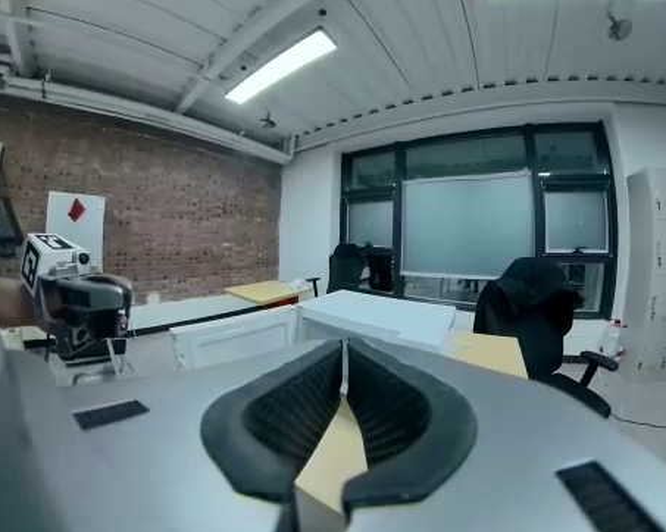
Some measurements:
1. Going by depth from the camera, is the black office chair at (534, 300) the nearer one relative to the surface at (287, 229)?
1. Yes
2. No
1
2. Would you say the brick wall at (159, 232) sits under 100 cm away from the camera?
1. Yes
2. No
2
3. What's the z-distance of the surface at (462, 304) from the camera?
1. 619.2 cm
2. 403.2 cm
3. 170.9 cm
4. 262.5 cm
4
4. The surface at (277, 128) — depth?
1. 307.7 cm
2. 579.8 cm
1
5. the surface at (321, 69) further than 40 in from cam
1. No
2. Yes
2
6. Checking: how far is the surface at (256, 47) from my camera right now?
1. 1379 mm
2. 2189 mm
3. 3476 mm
1
